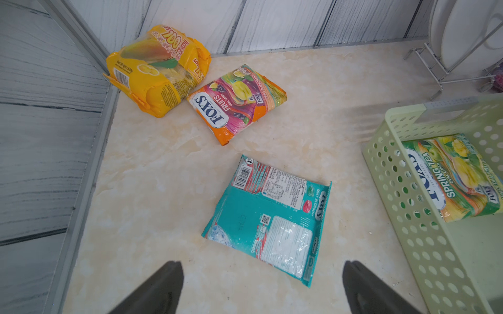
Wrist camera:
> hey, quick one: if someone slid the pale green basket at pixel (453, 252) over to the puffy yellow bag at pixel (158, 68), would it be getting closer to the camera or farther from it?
Farther.
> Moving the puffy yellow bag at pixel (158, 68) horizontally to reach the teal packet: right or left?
Right.
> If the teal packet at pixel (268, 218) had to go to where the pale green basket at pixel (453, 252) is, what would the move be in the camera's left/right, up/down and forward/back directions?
18.4 centimeters to the right, 1.2 centimeters down and 7.3 centimeters back.
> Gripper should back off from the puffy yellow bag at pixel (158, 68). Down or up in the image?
Down.
